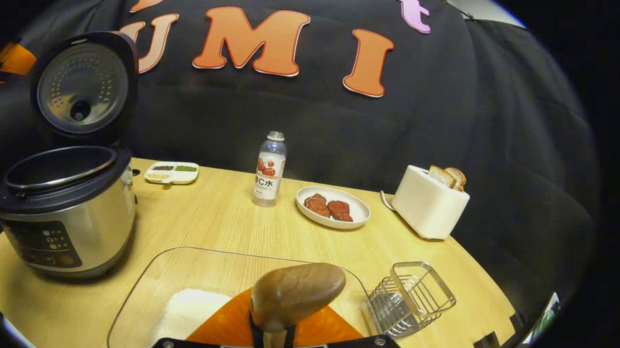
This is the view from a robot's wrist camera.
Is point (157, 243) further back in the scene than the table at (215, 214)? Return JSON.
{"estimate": false}
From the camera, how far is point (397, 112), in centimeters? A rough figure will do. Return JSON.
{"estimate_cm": 74}
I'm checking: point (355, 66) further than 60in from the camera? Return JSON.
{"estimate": false}
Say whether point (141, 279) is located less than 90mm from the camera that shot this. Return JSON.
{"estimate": false}
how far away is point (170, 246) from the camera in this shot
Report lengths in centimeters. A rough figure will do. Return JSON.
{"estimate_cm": 29}
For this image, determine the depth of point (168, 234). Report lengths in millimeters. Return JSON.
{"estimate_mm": 313}
